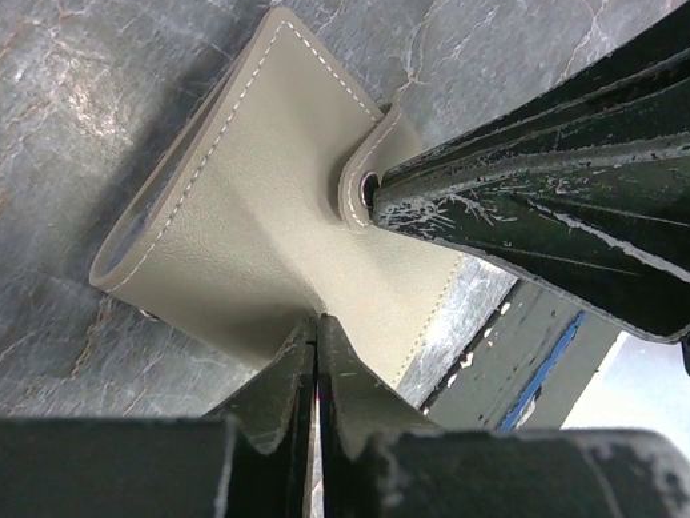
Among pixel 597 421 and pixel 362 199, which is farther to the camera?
pixel 597 421

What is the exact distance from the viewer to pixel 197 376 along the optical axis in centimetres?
14.4

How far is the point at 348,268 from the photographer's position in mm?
149

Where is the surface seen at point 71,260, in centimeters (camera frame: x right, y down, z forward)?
(-6.2, 0.0, 11.5)

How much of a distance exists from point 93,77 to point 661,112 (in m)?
0.113

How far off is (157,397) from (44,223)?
0.055 metres

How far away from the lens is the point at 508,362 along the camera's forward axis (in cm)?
25.7

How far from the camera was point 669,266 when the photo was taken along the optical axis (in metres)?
0.115

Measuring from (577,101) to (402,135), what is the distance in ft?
0.168

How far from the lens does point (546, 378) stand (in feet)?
0.933

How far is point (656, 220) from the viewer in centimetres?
11.8

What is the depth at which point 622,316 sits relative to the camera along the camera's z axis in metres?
0.131

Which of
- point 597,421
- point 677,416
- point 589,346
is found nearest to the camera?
point 589,346

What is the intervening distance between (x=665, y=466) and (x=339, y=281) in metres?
0.118

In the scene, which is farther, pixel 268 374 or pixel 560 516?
pixel 268 374

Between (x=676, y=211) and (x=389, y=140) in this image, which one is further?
(x=389, y=140)

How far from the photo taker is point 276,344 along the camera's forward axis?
143mm

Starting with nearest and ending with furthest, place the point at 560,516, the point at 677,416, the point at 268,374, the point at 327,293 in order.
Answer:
1. the point at 560,516
2. the point at 268,374
3. the point at 327,293
4. the point at 677,416

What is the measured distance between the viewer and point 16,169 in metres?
0.105

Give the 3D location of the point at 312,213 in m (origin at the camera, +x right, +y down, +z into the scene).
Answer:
(-0.009, -0.012, 0.137)

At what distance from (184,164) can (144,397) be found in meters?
0.064

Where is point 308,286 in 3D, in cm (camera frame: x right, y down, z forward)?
(-1.0, 0.8, 14.3)

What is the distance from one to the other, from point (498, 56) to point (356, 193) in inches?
4.02
